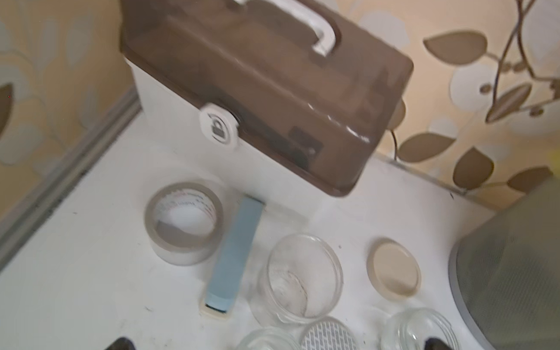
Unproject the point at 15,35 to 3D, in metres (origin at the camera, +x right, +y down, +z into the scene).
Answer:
(-0.300, -0.147, 0.334)

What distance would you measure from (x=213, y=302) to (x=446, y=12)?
46.6cm

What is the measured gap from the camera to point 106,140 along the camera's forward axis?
0.46 m

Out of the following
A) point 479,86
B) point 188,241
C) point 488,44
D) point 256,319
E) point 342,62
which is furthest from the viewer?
point 479,86

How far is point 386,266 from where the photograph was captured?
433 millimetres

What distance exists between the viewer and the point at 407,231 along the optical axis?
49.1 cm

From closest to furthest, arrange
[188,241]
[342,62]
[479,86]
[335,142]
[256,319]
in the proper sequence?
[335,142] < [342,62] < [256,319] < [188,241] < [479,86]

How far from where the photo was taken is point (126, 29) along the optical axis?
362mm

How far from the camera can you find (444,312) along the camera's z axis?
1.403 ft

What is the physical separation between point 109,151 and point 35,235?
13.9cm

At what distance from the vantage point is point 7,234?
14.18 inches

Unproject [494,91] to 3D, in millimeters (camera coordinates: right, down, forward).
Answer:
(334, -120, 456)

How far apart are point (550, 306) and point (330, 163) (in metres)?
0.30

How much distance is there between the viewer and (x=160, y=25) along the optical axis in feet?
1.09

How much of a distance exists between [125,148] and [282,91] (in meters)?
0.28

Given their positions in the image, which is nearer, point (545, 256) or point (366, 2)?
point (545, 256)

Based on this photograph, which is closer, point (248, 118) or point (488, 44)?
point (248, 118)

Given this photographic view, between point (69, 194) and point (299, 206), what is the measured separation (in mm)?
311

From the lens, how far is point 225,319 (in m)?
0.35

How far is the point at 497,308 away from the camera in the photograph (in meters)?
0.38

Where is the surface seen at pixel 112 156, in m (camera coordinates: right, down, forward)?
(-0.251, -0.024, 0.432)

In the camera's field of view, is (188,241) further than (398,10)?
No

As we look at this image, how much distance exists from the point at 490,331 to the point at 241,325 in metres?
0.35
